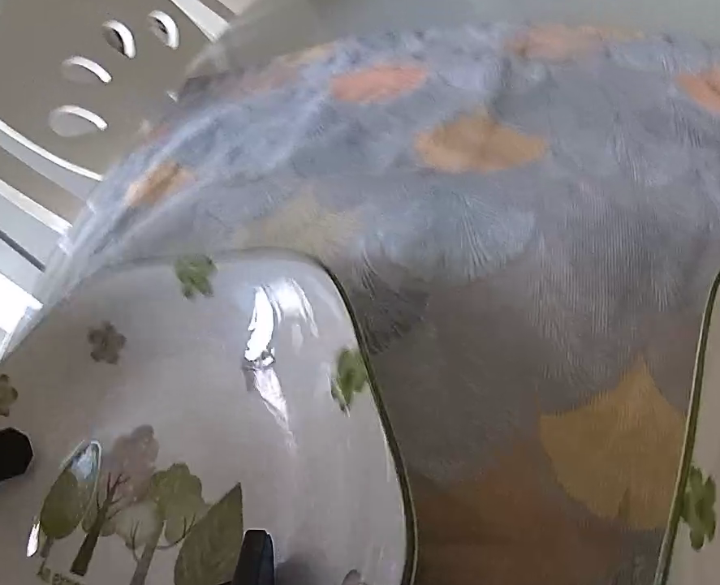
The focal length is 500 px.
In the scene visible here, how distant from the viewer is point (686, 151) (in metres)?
0.173

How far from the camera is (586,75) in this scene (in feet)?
0.722

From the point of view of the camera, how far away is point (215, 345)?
16.5cm

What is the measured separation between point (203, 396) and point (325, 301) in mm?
53

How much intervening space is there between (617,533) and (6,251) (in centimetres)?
97.9

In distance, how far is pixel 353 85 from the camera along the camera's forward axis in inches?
10.79

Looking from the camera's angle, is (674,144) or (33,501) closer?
(33,501)

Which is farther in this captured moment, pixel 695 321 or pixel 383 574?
pixel 695 321

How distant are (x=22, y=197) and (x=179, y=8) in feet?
1.019

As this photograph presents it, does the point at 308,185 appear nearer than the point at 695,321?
No

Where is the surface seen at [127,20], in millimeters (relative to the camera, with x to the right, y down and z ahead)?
(-236, -320, 455)

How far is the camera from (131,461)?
0.506 feet

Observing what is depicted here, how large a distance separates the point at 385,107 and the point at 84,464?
8.46 inches

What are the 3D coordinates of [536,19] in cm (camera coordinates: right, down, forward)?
(11.2, -18.0, 27.2)

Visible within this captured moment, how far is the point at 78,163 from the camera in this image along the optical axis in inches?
15.72

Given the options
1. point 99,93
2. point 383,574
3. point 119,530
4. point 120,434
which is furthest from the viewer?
point 99,93

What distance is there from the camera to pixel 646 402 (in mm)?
121

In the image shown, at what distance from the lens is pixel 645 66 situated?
0.215 meters

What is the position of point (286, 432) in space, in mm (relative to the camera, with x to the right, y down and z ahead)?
(-21, 40, 138)

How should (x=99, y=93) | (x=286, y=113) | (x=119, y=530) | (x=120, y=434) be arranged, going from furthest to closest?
(x=99, y=93), (x=286, y=113), (x=120, y=434), (x=119, y=530)

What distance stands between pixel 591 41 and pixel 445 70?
0.089 meters

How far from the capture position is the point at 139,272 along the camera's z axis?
7.16 inches

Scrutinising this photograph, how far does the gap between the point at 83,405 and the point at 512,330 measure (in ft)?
0.521
